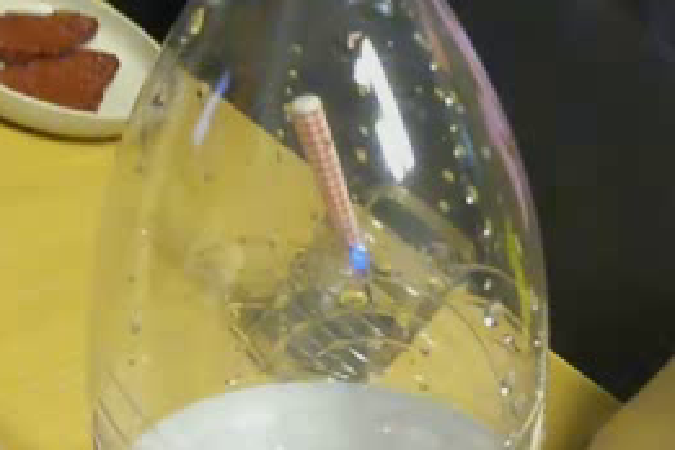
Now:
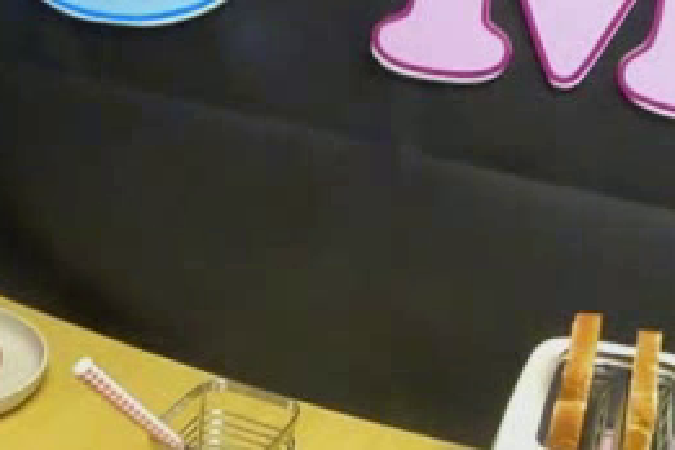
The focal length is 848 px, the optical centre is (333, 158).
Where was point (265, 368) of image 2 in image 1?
hidden
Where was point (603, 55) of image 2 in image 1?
out of view
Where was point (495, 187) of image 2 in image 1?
out of view
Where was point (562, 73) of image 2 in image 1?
out of view
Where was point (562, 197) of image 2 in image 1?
out of view
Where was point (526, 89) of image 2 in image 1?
out of view
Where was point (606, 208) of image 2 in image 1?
out of view
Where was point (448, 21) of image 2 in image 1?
out of view
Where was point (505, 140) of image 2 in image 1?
out of view
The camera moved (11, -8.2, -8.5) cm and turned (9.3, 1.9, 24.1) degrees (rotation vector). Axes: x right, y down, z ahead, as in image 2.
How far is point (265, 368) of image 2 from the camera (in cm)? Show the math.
Match in image 1: hidden, so can't triangulate
Depth ≈ 78.2 cm
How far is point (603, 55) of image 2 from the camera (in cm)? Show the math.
Match in image 1: out of view, so can't triangulate
Depth ≈ 62.7 cm
